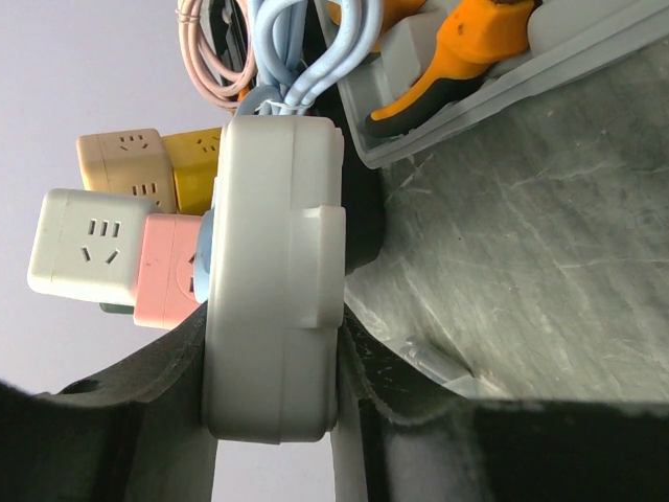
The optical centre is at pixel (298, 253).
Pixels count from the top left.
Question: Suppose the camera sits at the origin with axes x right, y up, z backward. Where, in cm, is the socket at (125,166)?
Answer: (-11.7, 5.9, -30.5)

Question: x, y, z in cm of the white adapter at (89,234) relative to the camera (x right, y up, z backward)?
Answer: (-11.0, 1.0, -23.5)

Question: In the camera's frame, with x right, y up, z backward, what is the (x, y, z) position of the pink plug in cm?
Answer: (-6.8, -2.5, -22.9)

